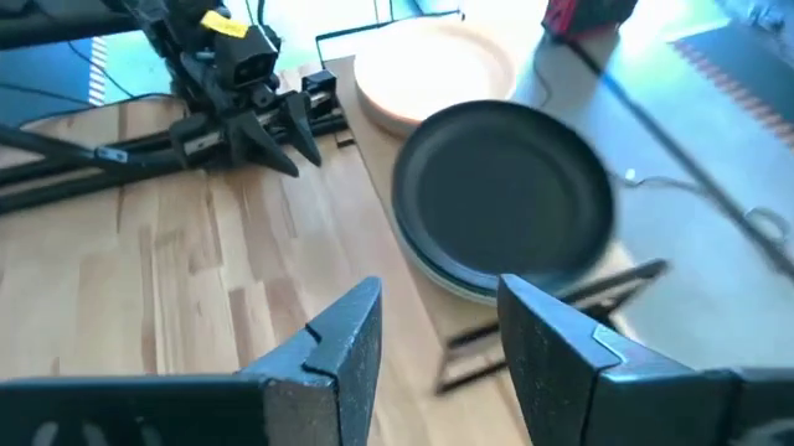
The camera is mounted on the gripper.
**With 30cm more along my pointing direction, would I still be short of the beige plate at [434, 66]? Return JSON.**
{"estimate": true}

